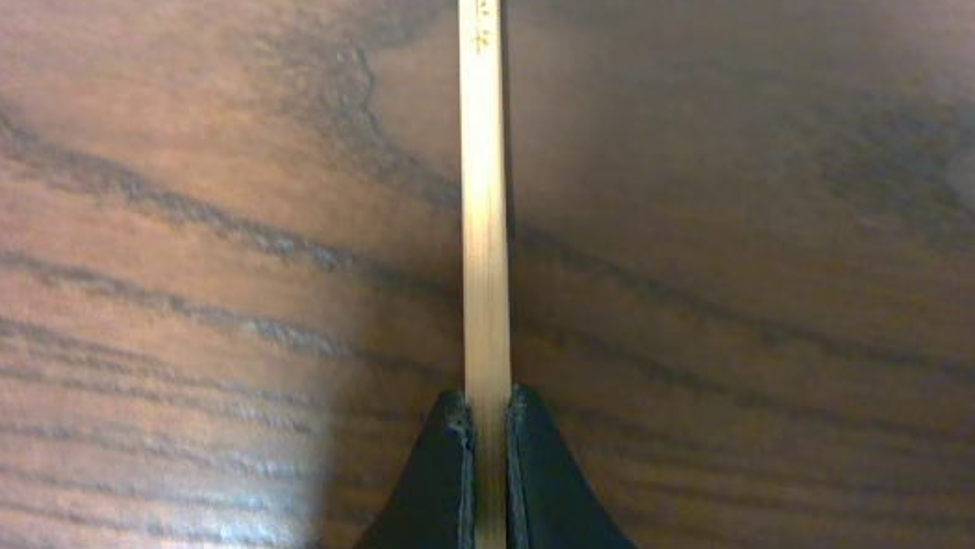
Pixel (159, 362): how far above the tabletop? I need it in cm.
It's 0.0 cm up.
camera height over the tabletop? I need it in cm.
It's 10.4 cm up.
